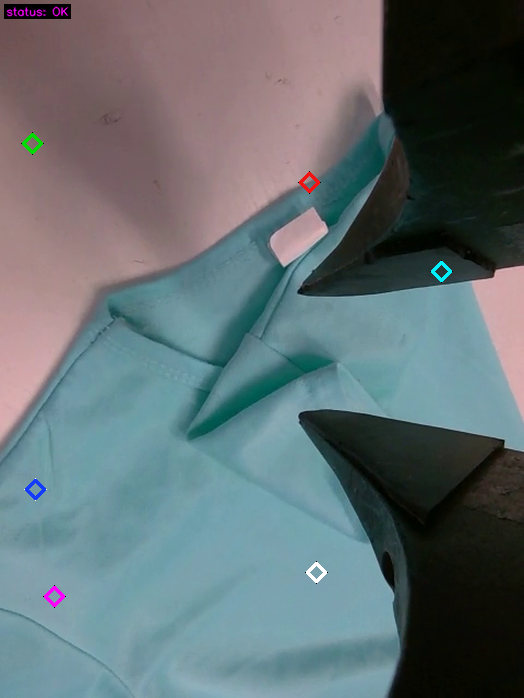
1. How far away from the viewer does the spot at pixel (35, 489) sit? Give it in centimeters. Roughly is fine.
~19 cm
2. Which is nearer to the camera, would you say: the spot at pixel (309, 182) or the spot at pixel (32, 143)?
the spot at pixel (32, 143)
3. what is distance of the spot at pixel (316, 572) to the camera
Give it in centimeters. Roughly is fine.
~27 cm
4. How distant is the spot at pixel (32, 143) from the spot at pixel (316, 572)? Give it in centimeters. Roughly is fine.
~27 cm
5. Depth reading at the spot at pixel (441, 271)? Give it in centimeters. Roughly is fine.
~9 cm
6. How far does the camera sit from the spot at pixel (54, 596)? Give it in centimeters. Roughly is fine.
~20 cm
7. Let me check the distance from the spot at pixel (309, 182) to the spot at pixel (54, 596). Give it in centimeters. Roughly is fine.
~23 cm
